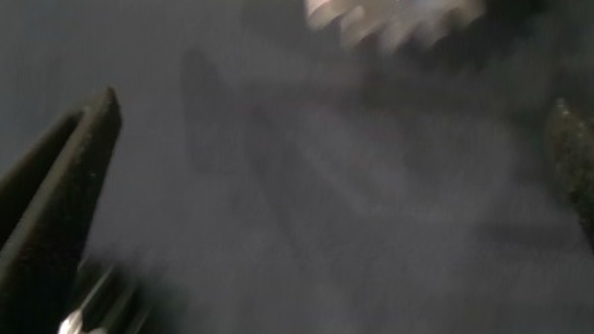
**Along the viewing direction, how far away is the surface at x=341, y=97?**
172mm

**Which is farther out, the surface at x=420, y=159 or the surface at x=157, y=279?**
the surface at x=157, y=279

**Along the viewing direction, how far away is the surface at x=384, y=274?**
198mm

**What depth does the camera see the surface at x=315, y=322 at?**
211mm

**The surface at x=407, y=131 or the surface at x=315, y=4, farther from camera?**
the surface at x=407, y=131

